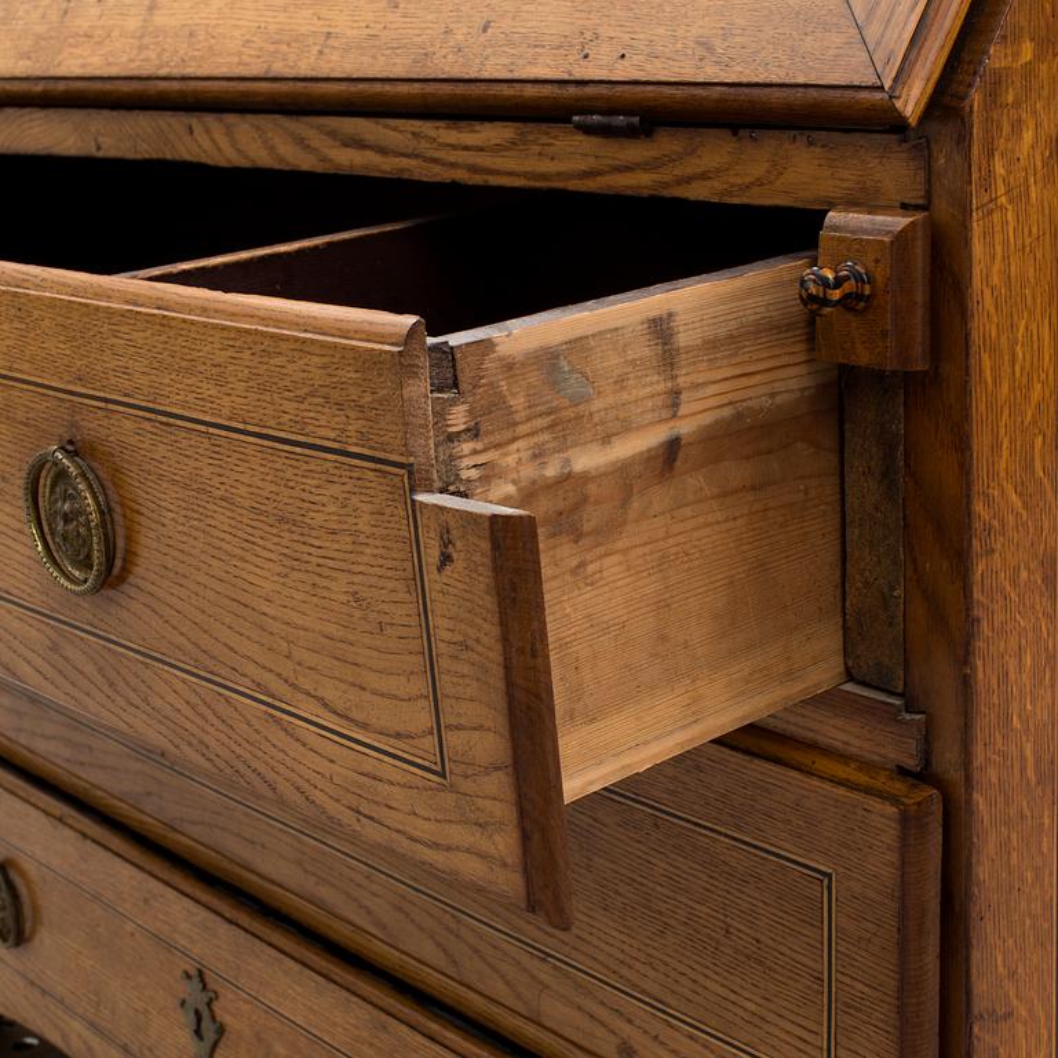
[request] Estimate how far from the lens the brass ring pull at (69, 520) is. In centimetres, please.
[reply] 112.9 centimetres
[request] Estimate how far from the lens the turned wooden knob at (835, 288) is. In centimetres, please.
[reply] 106.4 centimetres
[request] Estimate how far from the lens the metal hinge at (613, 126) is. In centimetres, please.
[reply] 112.1 centimetres
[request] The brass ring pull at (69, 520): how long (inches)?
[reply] 2.6 inches
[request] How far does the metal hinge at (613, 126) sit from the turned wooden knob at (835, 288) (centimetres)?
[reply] 12.9 centimetres
